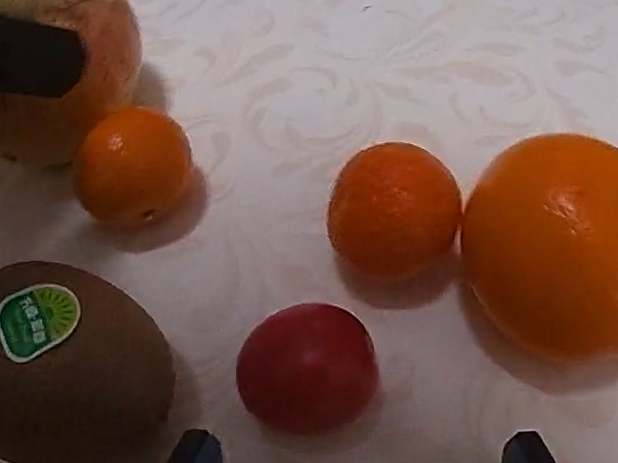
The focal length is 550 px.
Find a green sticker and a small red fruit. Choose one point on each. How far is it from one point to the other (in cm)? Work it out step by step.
Green sticker: pixel (37, 324), depth: about 10.5 cm
Small red fruit: pixel (309, 370), depth: about 11.7 cm
Gap in the image plane: about 6.1 cm
Depth gap = 11.7 - 10.5 = 1.2 cm
Total distance = sqrt(gap in the image plane^2 + depth gap^2) = sqrt(6.1^2 + 1.2^2) = 6.2 cm
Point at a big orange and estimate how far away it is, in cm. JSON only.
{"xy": [573, 246], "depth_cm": 10.9}
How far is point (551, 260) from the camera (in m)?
0.111
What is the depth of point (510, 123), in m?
0.174
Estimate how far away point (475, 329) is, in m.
0.145
